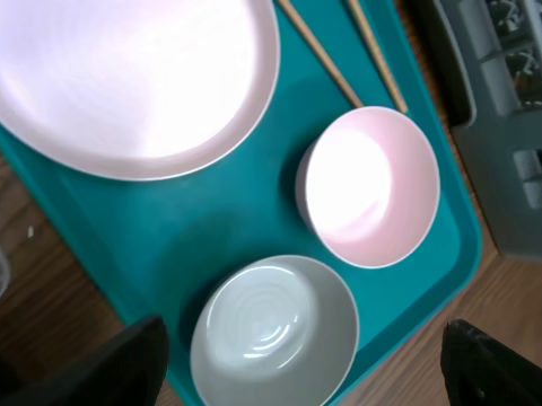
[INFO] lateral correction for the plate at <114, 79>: Left.
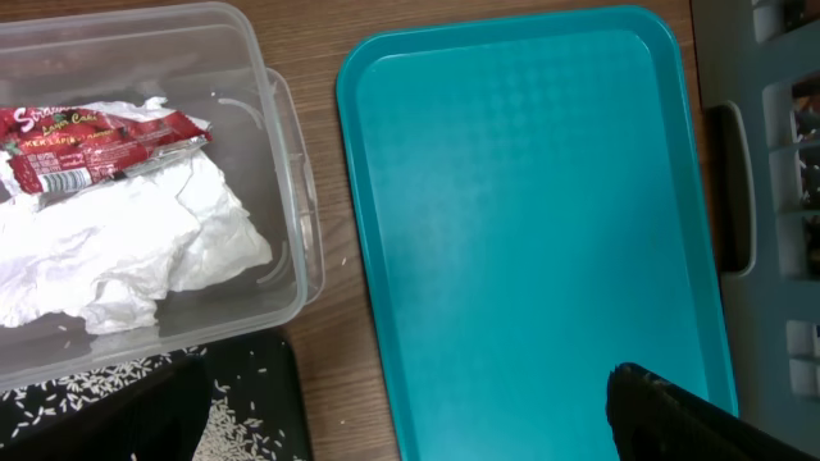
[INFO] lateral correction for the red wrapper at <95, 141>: Left.
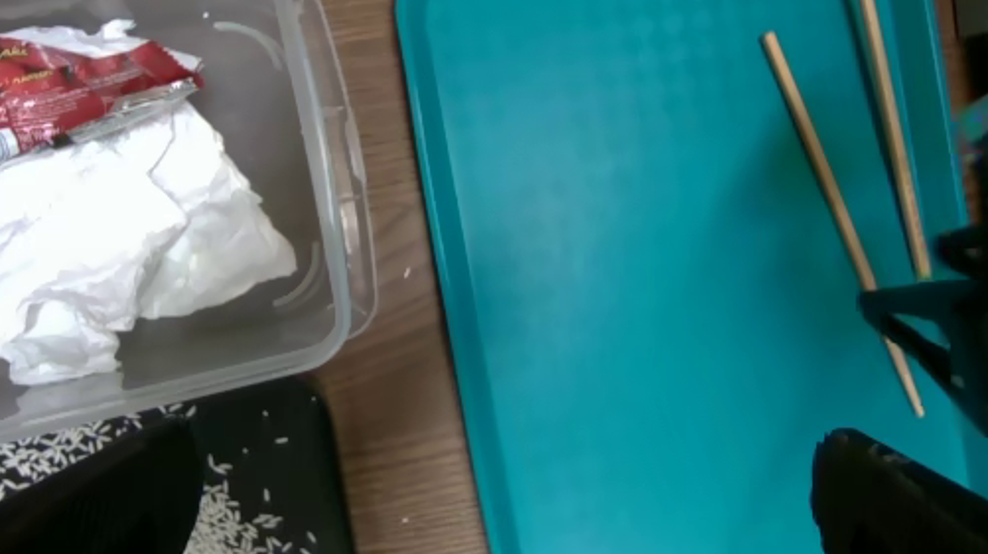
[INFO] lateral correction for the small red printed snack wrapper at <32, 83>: Left.
